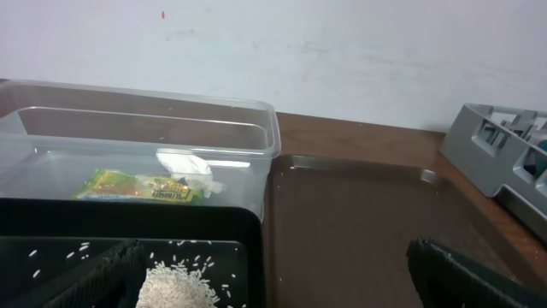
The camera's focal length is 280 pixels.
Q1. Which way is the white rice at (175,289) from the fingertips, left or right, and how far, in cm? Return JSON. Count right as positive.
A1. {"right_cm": -8.6}

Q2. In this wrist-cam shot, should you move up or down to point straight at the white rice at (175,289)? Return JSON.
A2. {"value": "down"}

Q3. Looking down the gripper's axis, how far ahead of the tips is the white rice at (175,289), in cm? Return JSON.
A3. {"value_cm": 9.2}

